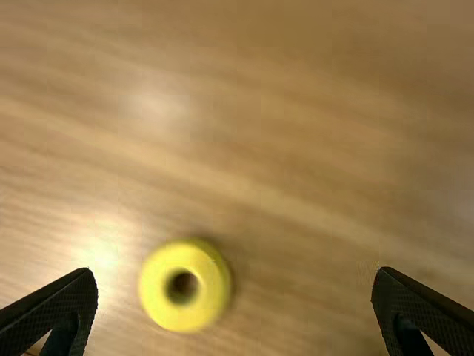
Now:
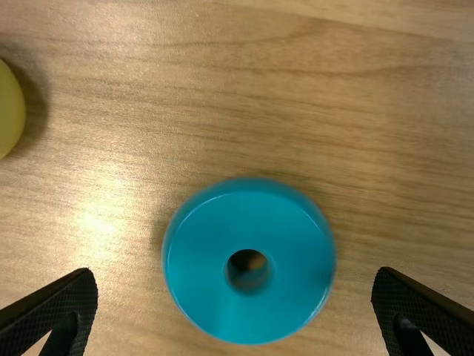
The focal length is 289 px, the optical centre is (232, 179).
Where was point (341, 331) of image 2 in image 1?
out of view
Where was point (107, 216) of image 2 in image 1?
out of view
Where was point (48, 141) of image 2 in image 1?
[235, 314]
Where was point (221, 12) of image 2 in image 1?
[371, 257]
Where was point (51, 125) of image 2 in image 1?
[240, 304]
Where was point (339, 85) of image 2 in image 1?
hidden
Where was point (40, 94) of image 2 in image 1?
[238, 281]
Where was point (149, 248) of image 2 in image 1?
out of view
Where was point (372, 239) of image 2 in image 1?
out of view
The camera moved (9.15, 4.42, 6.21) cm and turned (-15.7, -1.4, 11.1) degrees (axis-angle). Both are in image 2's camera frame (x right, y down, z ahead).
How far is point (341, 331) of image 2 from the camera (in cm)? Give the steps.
Match in image 1: out of view, so can't triangulate
Estimated depth ≈ 12.0 cm
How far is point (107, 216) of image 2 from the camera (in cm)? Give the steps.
Match in image 1: out of view, so can't triangulate
Estimated depth ≈ 11.9 cm
